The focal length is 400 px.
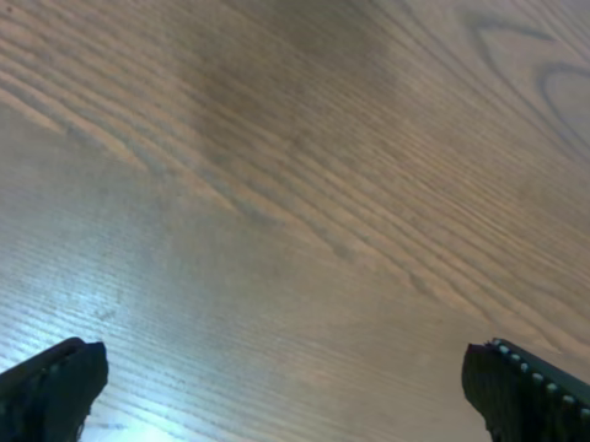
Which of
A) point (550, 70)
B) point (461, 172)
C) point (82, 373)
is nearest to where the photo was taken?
point (82, 373)

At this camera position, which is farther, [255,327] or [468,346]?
[468,346]

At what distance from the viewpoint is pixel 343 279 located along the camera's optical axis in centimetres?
34.4

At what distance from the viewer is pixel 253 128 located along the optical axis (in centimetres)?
31.4

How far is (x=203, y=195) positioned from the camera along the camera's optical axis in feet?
1.00

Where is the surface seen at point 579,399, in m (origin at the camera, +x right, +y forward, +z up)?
(0.048, 0.068, -0.030)

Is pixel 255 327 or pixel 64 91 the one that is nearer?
pixel 64 91

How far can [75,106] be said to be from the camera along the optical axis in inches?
10.85

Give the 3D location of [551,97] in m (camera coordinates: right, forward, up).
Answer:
(0.259, 0.405, 0.125)

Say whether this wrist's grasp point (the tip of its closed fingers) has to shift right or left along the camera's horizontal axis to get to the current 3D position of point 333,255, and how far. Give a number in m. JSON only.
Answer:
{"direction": "right", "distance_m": 0.035}

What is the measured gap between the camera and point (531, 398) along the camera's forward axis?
0.07 metres

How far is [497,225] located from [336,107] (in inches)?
7.83

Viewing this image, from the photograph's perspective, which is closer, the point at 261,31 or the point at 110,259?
the point at 110,259

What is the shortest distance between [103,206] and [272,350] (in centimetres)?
17.2

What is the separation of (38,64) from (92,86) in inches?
1.42

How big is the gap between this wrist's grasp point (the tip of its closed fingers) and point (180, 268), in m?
0.22

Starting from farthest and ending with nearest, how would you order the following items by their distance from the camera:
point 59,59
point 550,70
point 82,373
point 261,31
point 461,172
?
point 550,70, point 461,172, point 261,31, point 59,59, point 82,373

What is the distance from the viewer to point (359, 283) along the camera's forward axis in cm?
34.9

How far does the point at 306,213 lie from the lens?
0.33 m

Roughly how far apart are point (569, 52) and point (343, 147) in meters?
0.27

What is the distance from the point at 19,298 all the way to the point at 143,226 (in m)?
0.10

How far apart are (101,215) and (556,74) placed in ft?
1.46

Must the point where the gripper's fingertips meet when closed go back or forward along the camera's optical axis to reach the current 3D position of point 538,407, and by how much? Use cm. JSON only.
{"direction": "back", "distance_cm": 2.2}

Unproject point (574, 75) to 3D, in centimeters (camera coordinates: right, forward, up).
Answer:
(28.8, 41.3, 15.0)

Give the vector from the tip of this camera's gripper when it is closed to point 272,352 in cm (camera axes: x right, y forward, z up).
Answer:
(-1.6, 23.3, -7.5)

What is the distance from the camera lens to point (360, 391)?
1.164 ft

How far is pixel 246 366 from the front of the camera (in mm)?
322
